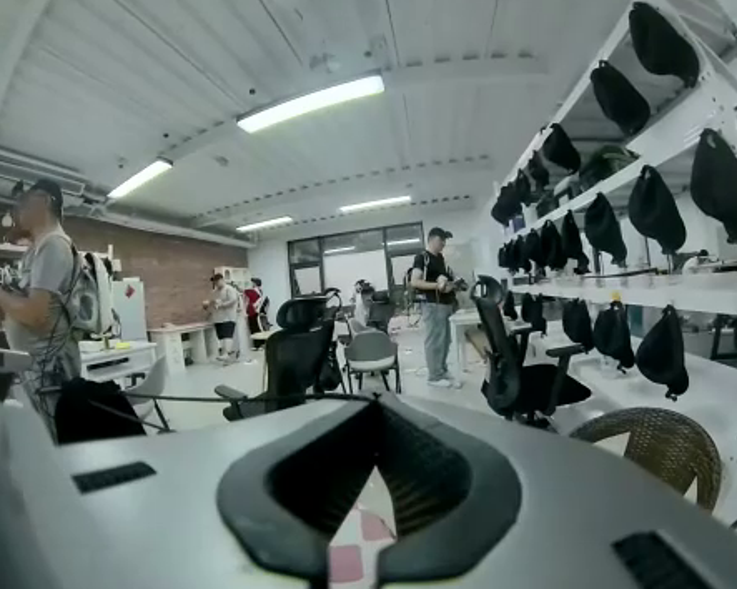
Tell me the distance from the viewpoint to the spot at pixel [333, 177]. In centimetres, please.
361.0 centimetres
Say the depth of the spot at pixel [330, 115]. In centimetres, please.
218.5 centimetres
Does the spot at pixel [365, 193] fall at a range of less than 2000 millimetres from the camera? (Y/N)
N
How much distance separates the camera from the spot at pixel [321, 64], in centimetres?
115.1 centimetres
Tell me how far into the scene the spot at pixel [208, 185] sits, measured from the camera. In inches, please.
128.2 inches
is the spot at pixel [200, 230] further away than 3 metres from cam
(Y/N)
Y
